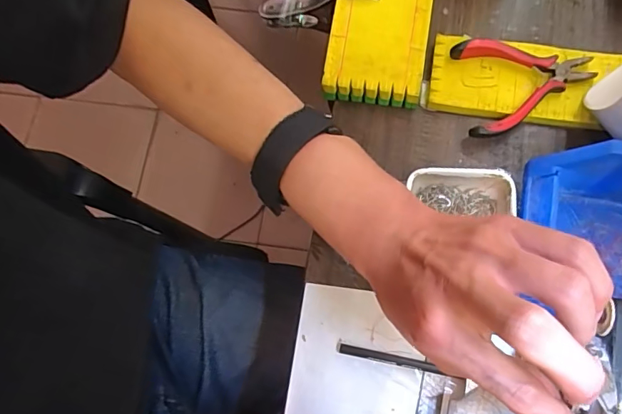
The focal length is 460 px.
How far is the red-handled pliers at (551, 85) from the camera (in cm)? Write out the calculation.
Opposite edges: (449, 57), (592, 57)
Real size across the line of sight ≈ 11.7 cm
Size in pixels = 592 - 449 = 143 px
Distance = focal length · real size / size in pixels = 460 · 11.7 / 143 = 37.6 cm
